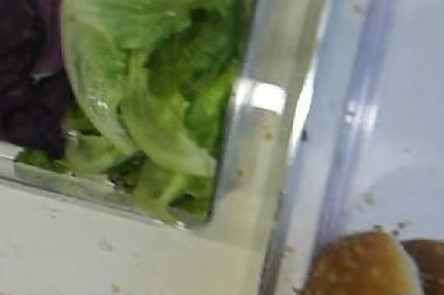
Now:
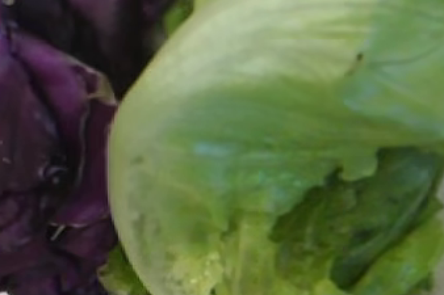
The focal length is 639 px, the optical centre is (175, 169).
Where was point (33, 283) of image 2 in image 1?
[22, 125]
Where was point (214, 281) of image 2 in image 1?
[118, 99]
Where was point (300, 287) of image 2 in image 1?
[161, 97]
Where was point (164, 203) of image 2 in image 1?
[88, 47]
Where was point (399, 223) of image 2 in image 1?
[216, 67]
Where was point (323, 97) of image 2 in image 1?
out of view
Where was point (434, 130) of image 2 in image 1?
out of view
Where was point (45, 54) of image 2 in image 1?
out of view
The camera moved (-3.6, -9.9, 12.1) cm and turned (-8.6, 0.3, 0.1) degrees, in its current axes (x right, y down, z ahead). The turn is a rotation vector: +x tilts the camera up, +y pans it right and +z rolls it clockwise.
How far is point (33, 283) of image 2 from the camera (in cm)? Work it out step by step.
In image 1: (22, 125)
Lens distortion: small
With the camera's turn undone = (22, 125) rotated by (8.6, -0.3, -0.1) degrees = (15, 27)
Parallax in y = 27 - 283 = -256 px
Pixels from centre = 27 - 169 = -142 px
Depth = (focal length × move down - pixels from centre × move ahead) / parallax = (639 × (-9.9) - (-142) × 12.1) / (-256) = (-6326.1 - (-1718.2)) / (-256) = -4607.9 / (-256) = 18.0 cm
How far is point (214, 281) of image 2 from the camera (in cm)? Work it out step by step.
In image 1: (118, 99)
Lens distortion: small
With the camera's turn undone = (118, 99) rotated by (8.6, -0.3, -0.1) degrees = (113, 0)
Parallax in y = 0 - 281 = -281 px
Pixels from centre = 0 - 169 = -169 px
Depth = (focal length × move down - pixels from centre × move ahead) / parallax = (639 × (-9.9) - (-169) × 12.1) / (-281) = (-6326.1 - (-2044.9)) / (-281) = -4281.2 / (-281) = 15.2 cm
